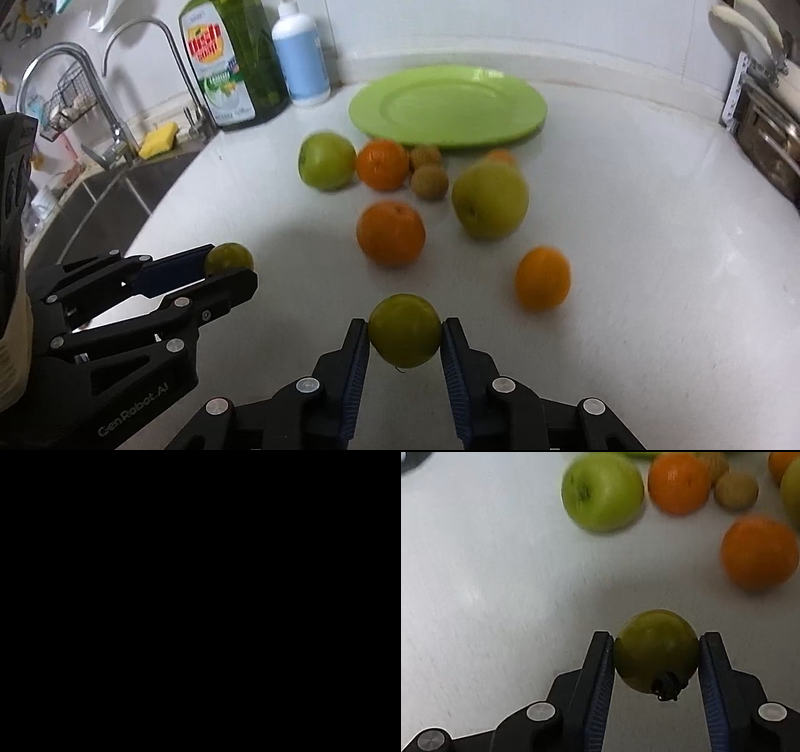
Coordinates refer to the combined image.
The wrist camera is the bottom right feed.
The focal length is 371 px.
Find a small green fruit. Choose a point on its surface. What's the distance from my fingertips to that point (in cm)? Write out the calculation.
Where the fingertips would meet: at (654, 644), depth ≈ 13.1 cm
Small green fruit: at (656, 649), depth ≈ 10.9 cm
Ahead = object depth - fingertip depth = 10.9 - 13.1 = -2.2 cm
Right of the fingertips ≈ 0.1 cm
Down from the fingertips ≈ -0.4 cm
Total distance = sqrt(ahead^2 + right^2 + down^2) = sqrt((-2.2)^2 + 0.1^2 + (-0.4)^2) = 2.2 cm
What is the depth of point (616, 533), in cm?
23.3
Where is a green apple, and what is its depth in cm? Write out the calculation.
Pixel: (603, 490)
Edge pixels: (561, 492), (645, 492)
Size in the image = 645 - 561 = 84 px
Actual size ≈ 5.0 cm
Depth = focal length * actual size / size in the image = 371 * 5.0 / 84 = 22.1 cm
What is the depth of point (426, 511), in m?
0.25
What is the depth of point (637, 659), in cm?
10.7
